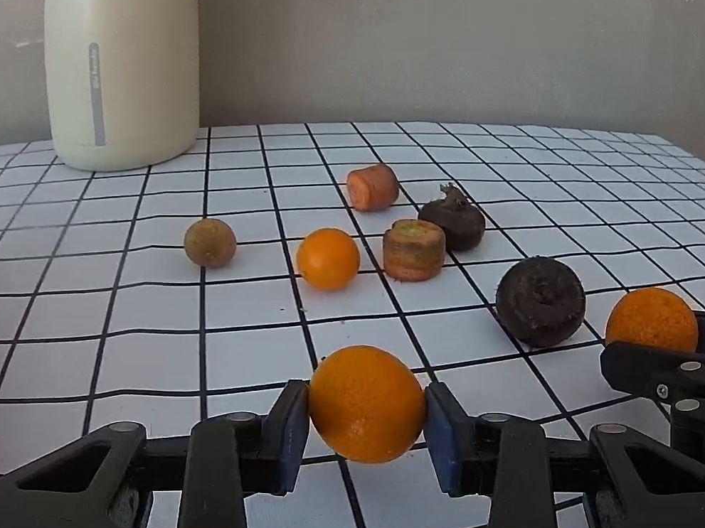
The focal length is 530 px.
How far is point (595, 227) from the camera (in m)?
0.363
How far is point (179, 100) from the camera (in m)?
0.394
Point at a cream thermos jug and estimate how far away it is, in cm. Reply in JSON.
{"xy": [123, 11], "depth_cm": 32.7}
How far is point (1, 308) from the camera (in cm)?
22.9
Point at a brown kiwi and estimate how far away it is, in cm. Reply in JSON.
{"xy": [210, 241], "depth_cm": 26.7}
